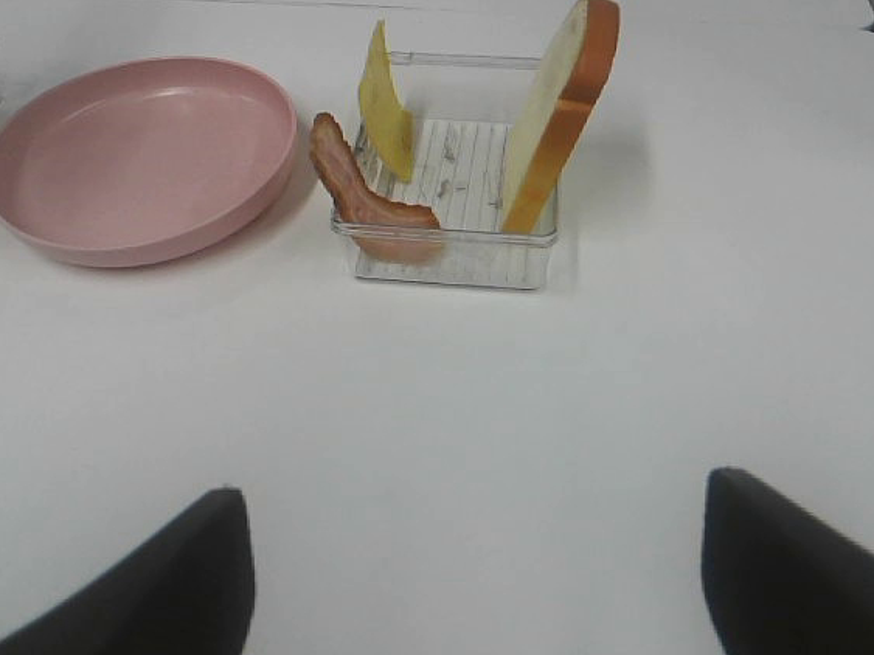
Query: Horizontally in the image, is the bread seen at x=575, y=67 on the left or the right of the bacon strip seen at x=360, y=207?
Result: right
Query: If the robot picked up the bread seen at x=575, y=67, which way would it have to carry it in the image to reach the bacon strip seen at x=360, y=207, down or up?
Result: down
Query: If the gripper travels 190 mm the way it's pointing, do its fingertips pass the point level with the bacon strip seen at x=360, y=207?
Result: nope
